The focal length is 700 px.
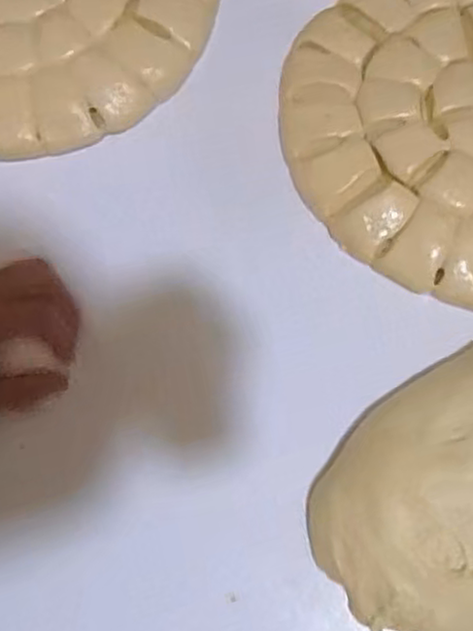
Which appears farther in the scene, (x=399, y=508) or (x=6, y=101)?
(x=6, y=101)

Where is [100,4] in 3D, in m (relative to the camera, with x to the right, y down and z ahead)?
(-0.107, -0.248, 0.570)

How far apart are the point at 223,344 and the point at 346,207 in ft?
0.44

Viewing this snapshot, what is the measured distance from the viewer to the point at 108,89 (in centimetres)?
56.0

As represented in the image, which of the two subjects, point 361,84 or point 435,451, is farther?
point 361,84

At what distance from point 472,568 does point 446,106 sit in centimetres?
32.7

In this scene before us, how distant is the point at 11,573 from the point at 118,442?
0.11m

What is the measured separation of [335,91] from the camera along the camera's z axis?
531 millimetres

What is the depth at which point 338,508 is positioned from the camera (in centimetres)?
43.9

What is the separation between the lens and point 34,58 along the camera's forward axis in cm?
56.5

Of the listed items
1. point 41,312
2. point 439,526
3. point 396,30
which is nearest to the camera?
point 439,526

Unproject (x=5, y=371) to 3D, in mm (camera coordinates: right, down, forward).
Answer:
(-155, 38, 501)

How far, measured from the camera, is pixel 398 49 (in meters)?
0.53

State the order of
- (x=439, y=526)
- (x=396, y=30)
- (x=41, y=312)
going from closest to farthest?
(x=439, y=526) → (x=41, y=312) → (x=396, y=30)

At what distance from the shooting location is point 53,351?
0.50 m

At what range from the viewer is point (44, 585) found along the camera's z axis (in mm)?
489

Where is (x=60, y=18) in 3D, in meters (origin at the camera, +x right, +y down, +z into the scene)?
(-0.137, -0.235, 0.570)

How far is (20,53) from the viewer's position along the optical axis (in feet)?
1.86

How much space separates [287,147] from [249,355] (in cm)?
16.3

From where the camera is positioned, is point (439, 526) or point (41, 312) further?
point (41, 312)

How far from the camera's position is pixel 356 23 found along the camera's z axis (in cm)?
54.6

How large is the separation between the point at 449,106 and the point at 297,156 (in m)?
0.12

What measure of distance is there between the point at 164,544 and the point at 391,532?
0.16 m
